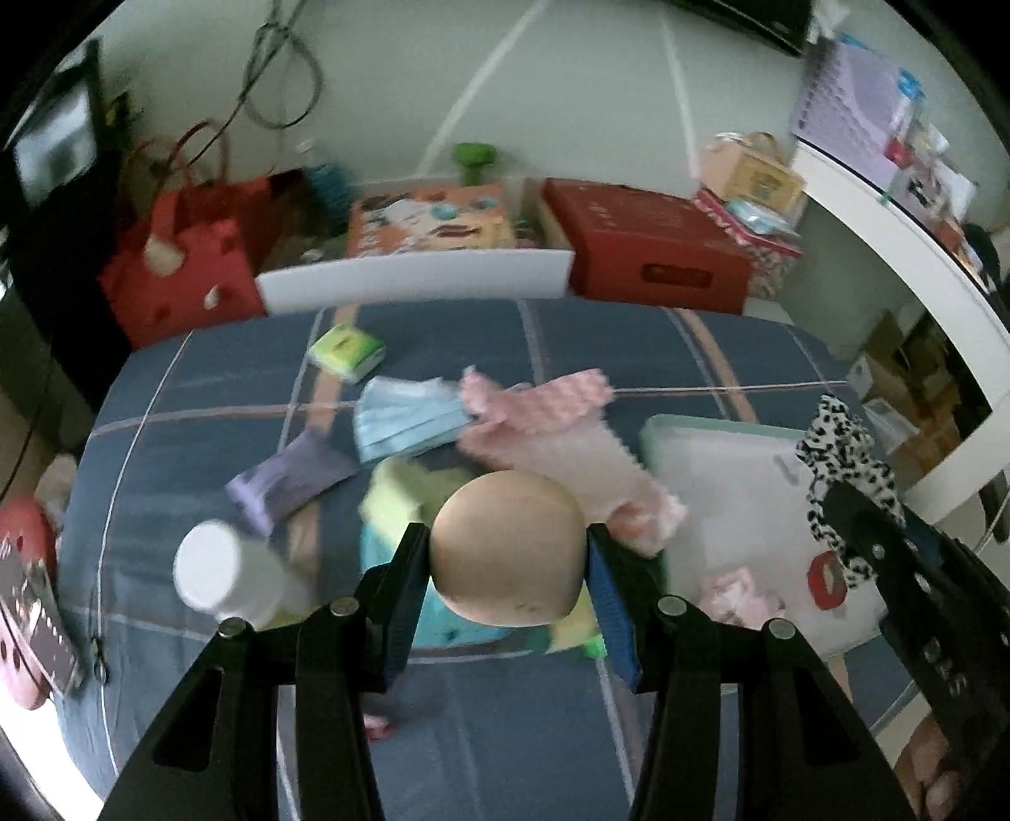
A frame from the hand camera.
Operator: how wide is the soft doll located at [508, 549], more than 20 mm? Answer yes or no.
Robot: yes
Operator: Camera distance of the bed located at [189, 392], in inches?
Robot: 12.6
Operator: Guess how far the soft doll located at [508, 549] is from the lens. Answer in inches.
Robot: 4.2
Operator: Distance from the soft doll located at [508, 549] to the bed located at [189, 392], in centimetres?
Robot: 41.5
